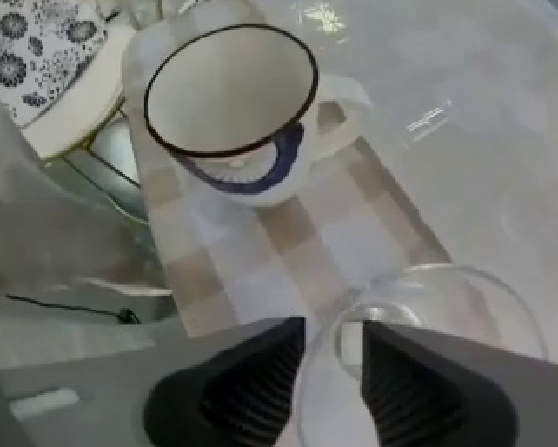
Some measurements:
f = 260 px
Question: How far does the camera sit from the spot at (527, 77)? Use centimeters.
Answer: 18 centimeters

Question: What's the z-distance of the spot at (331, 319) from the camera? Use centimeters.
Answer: 16 centimeters

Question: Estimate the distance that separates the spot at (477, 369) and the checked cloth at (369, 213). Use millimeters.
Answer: 125 millimeters

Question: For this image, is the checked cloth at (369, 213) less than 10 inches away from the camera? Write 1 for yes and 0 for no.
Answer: 1

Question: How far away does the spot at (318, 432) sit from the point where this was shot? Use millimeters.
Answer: 146 millimeters

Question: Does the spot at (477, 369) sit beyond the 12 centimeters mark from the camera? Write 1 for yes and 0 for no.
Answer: 0

